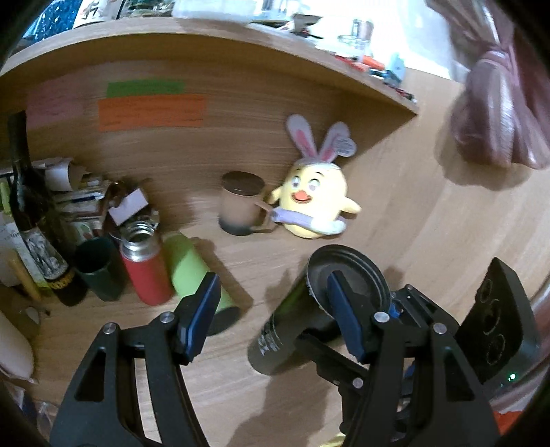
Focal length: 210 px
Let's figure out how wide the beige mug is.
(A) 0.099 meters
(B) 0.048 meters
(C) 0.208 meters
A
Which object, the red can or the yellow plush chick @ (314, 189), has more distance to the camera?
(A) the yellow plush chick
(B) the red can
A
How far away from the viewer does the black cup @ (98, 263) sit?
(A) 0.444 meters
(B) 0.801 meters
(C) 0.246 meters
C
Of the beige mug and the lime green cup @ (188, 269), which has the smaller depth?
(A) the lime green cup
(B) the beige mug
A
